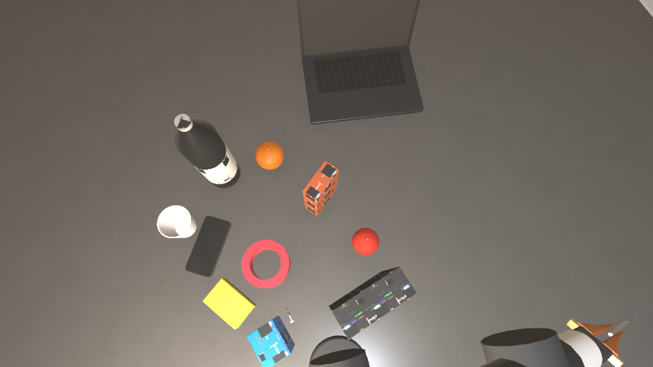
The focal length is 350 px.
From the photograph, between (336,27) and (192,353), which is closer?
(192,353)

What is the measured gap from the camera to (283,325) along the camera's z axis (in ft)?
2.775

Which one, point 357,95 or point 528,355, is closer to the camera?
point 528,355

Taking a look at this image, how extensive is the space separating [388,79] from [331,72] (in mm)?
171

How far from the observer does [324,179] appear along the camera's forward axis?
778mm

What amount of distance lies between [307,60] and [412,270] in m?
0.678

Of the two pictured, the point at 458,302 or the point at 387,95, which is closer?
the point at 458,302

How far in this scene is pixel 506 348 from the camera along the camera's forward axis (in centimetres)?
49.4

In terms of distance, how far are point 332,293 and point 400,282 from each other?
247 mm

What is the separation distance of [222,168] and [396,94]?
545 mm

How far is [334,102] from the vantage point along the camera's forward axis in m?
1.019

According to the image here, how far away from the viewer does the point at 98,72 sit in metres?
1.046

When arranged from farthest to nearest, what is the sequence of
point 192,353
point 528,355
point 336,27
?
point 336,27 > point 192,353 > point 528,355

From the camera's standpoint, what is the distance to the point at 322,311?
865mm

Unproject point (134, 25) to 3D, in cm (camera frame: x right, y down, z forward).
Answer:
(-60.1, -49.6, 109.7)

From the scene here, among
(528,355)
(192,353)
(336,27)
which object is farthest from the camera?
(336,27)

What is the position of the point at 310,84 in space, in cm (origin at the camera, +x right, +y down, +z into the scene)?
(-4.8, -29.2, 103.5)

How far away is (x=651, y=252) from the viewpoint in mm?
923

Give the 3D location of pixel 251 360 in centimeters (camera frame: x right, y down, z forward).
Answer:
(-17.7, 42.0, 83.0)

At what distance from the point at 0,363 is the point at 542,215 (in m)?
1.392

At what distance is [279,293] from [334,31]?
0.729 m

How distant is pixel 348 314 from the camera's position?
2.182 feet

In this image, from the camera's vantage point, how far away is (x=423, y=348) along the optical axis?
2.773ft
